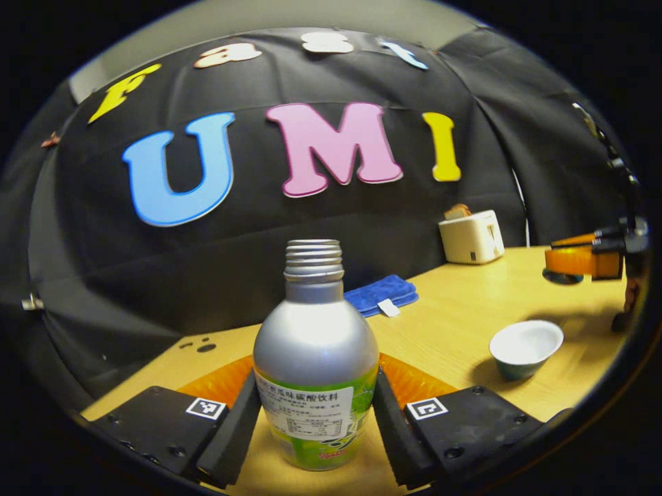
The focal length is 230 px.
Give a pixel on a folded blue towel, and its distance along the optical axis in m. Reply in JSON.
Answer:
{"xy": [382, 295], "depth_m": 0.539}

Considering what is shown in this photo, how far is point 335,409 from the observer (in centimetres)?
7.8

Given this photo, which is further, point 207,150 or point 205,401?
point 207,150

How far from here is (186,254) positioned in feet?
1.52

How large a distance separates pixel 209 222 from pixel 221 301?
0.23 metres

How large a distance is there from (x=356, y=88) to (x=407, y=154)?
315mm

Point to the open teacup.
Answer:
(525,347)

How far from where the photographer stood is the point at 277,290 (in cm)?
54.6

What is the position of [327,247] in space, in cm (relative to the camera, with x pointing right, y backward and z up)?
(-0.2, -10.2, 0.0)

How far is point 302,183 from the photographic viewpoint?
20.68 inches

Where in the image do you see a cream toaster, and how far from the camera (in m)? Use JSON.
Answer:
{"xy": [471, 236], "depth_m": 0.630}

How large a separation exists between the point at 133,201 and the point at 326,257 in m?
0.60

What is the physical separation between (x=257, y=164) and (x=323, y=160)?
0.551ft

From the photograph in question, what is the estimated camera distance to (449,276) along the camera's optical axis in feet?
2.02

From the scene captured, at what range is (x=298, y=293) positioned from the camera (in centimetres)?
9.9

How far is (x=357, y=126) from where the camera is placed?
55.0cm

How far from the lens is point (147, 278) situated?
43.1 centimetres

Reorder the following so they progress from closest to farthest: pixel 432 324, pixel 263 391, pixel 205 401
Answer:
1. pixel 205 401
2. pixel 263 391
3. pixel 432 324

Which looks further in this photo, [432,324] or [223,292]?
[223,292]

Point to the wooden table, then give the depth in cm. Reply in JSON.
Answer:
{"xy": [463, 324], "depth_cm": 31.9}

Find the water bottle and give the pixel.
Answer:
[316,364]

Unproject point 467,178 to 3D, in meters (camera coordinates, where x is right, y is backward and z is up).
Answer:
(0.539, -0.704, 0.308)
